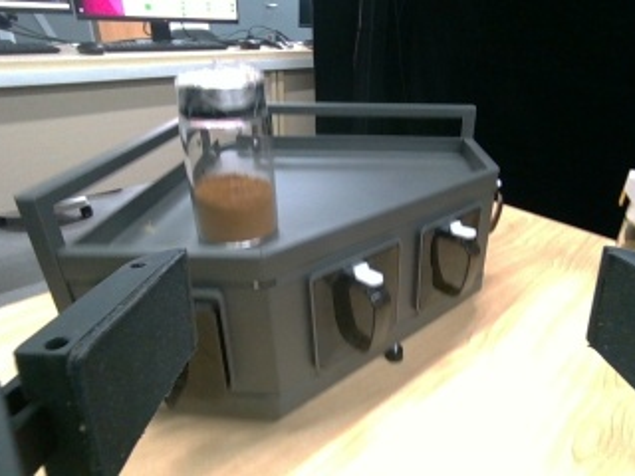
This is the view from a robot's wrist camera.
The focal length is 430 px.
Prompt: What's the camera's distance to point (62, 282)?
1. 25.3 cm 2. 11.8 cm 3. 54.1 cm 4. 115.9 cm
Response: 1.

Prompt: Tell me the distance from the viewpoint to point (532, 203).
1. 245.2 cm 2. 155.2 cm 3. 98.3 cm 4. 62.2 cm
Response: 3.

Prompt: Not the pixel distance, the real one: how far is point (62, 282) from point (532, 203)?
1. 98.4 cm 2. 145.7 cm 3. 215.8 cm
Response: 1.

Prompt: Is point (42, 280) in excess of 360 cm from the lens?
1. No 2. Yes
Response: 1.

